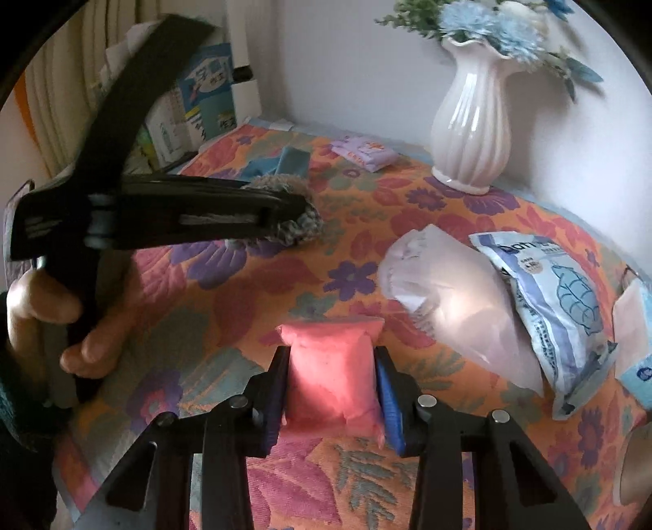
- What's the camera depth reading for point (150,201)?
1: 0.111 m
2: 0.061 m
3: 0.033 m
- 2
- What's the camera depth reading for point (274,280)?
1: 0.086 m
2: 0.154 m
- 2
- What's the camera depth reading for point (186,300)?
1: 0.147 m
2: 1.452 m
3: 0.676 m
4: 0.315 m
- 1
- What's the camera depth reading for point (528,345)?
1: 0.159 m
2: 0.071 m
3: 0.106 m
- 3
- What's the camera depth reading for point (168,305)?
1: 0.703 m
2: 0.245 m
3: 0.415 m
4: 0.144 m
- 4
